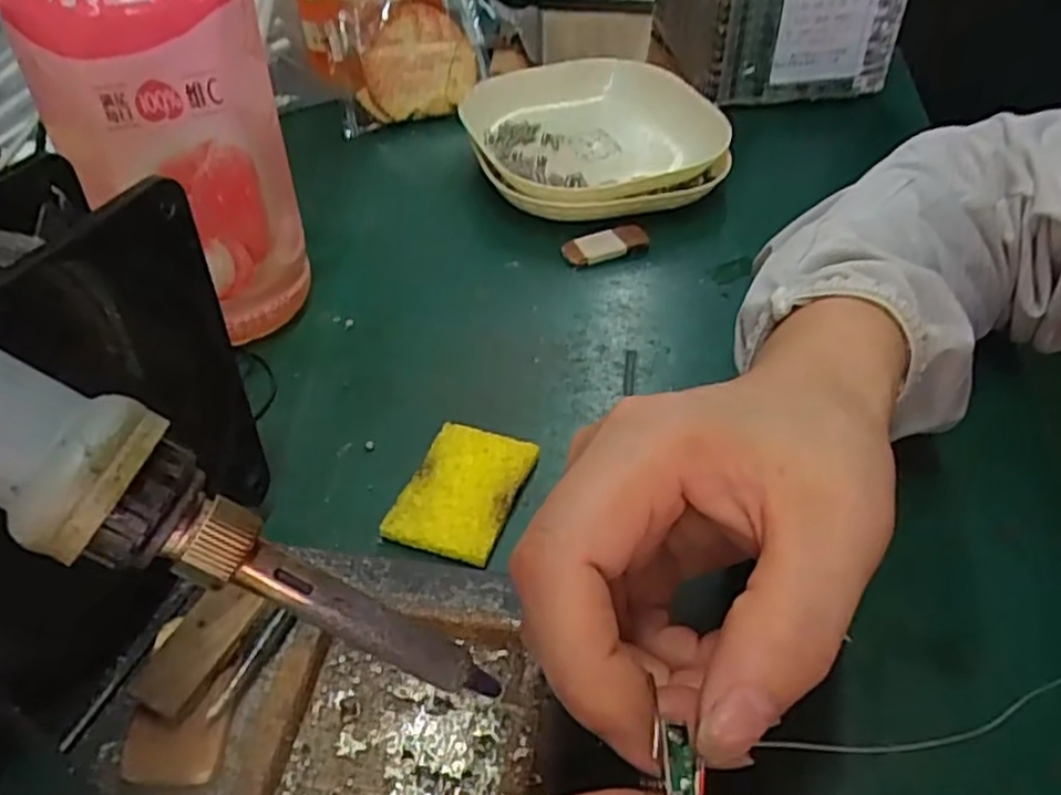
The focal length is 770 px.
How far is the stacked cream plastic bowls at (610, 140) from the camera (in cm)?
45.4
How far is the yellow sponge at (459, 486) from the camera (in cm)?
28.2
